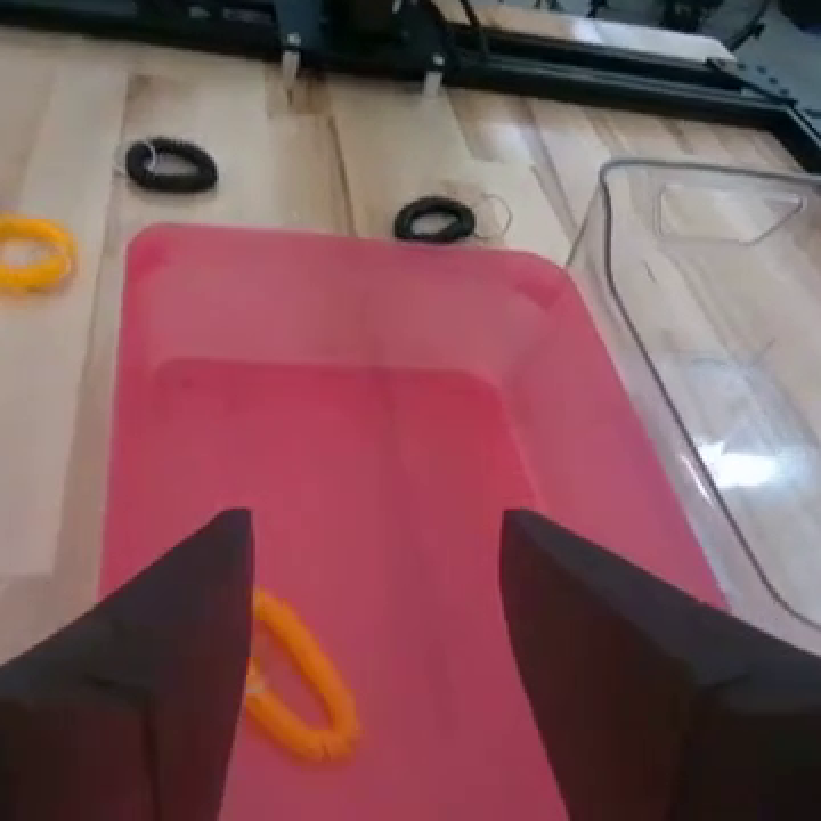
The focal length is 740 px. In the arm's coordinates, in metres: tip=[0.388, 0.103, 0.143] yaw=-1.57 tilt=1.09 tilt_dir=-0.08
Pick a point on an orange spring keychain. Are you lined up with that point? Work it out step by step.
Orange spring keychain: pixel (322, 744)
Spot straight below the gripper: (263, 810)
Offset right in the picture ≈ 0.018 m
Offset up in the picture ≈ 0.020 m
Picture right, in the arm's axes = (cos(yaw), sin(yaw)) = (cos(-1.57), sin(-1.57)) = (0.001, -1.000)
Picture up, in the arm's axes = (-sin(yaw), cos(yaw)) = (1.000, 0.001)
Move = offset right · picture right + offset up · picture up = 0.018 · (0.001, -1.000) + 0.020 · (1.000, 0.001) = (0.020, -0.018) m
Goal = tip + move = (0.388, 0.103) + (0.020, -0.018) = (0.408, 0.085) m
Length of the move = √(0.020² + (-0.018)²) = 0.027 m
Lined up (within 0.02 m)? 0.027 ≥ 0.02, so no
